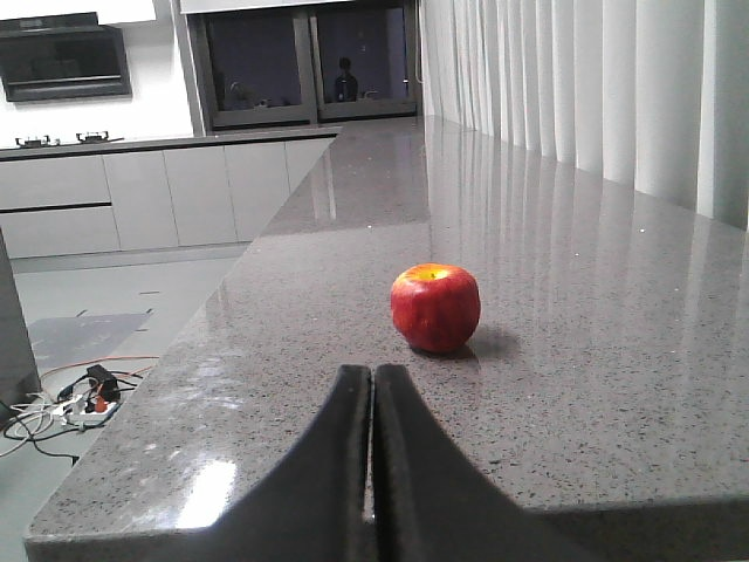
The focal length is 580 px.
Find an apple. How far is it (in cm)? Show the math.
Pixel: (435, 305)
Edge pixels: (435, 264), (435, 353)
Size in pixels = 353 − 264 = 89 px
Actual size ≈ 7.2 cm
Distance from the camera = focal length × actual size ÷ size in pixels = 580 × 7.2 ÷ 89 = 46.9 cm
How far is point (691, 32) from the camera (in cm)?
86.4
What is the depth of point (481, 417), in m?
0.37
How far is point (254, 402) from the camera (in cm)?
41.1
